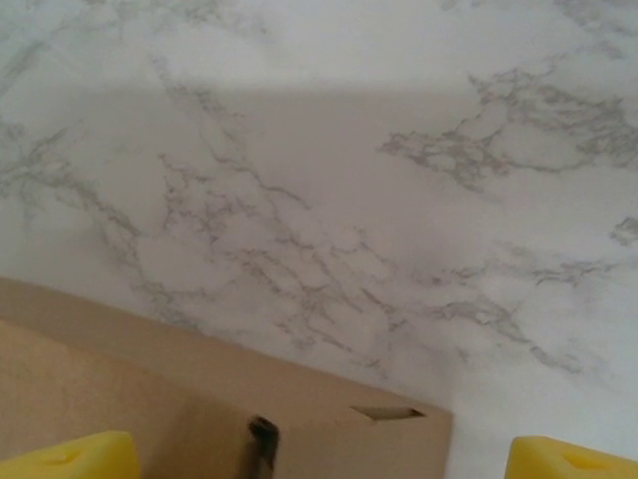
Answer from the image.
* **distance camera to the spot at pixel 516,351 (inches):** 8.7
* **the spot at pixel 463,453-the spot at pixel 90,273 closer to camera:** spot at pixel 463,453
* **the spot at pixel 506,191 camera depth (inches):** 9.5
